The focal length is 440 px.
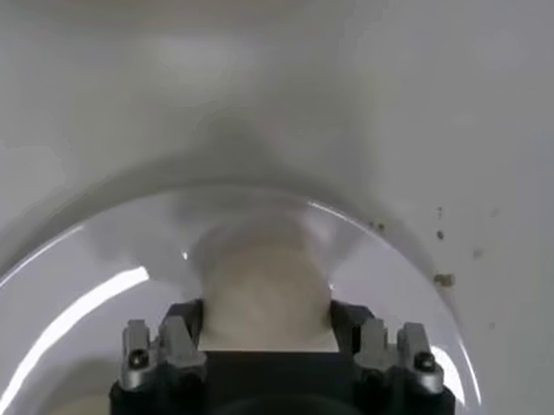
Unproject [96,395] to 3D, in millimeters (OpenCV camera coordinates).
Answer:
(-95, 99, 222)

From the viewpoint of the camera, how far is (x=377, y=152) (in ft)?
0.958

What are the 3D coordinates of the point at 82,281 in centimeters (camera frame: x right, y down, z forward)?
(-10.2, 3.9, 22.1)

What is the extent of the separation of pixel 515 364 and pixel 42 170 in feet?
1.079

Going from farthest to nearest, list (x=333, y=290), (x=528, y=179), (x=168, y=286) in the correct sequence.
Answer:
(x=528, y=179), (x=333, y=290), (x=168, y=286)

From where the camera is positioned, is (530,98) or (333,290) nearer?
(333,290)

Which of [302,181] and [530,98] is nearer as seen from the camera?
[302,181]

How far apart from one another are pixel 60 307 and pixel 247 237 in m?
0.105

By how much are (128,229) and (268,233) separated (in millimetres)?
76

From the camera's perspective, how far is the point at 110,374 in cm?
22.9

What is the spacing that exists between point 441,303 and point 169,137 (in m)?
0.191

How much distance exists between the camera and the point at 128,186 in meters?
0.246

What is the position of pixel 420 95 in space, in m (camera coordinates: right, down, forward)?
(0.096, -0.076, 0.304)

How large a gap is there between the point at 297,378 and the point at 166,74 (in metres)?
0.189

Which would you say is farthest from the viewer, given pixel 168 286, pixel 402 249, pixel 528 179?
pixel 528 179

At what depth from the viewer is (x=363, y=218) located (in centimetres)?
28.5

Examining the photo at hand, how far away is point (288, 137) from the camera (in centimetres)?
27.6

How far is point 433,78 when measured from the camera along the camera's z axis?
12.13 inches

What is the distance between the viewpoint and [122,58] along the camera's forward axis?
0.251 m

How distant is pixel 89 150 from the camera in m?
0.242

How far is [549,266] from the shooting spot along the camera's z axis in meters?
0.324

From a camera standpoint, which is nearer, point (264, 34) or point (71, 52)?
point (71, 52)

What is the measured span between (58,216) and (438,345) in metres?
0.237
